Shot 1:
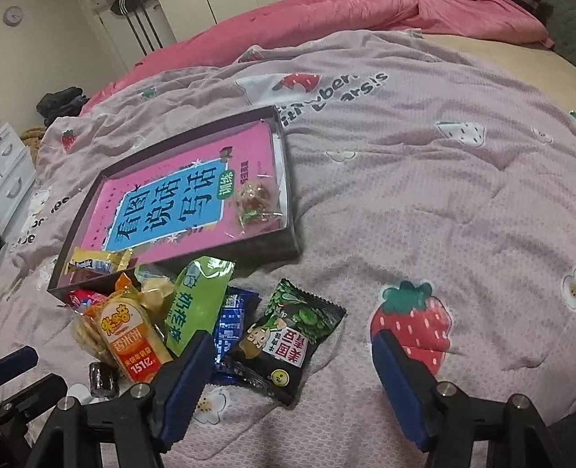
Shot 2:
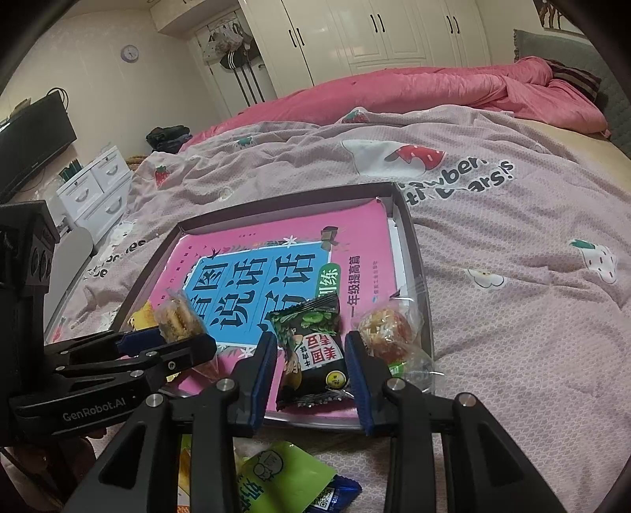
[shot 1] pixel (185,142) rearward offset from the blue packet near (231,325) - 7.5 inches
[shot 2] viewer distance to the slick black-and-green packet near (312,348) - 5.4 inches
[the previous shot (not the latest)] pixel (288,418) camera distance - 5.6 inches
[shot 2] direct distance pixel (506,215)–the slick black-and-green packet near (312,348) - 8.7 inches
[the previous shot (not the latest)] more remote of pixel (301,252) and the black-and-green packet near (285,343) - Pixel (301,252)
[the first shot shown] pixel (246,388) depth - 6.3 inches
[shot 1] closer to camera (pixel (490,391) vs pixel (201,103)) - Pixel (490,391)
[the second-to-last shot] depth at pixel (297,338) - 6.3 inches
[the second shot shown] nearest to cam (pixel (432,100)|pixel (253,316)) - Pixel (253,316)
